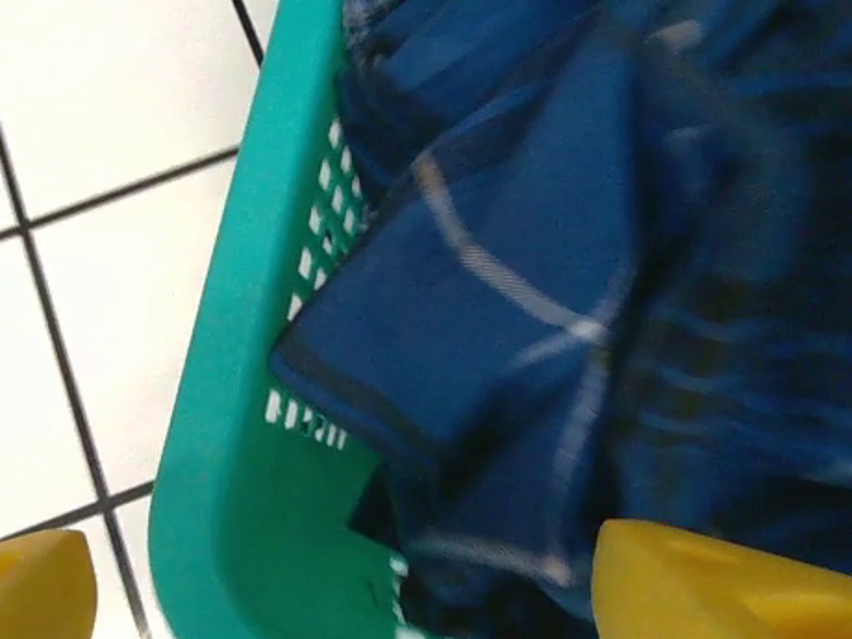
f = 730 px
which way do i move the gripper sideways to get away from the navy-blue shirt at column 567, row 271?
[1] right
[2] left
2
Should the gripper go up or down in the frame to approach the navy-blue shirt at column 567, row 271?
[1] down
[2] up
2
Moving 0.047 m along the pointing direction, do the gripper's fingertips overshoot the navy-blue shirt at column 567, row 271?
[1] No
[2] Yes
2
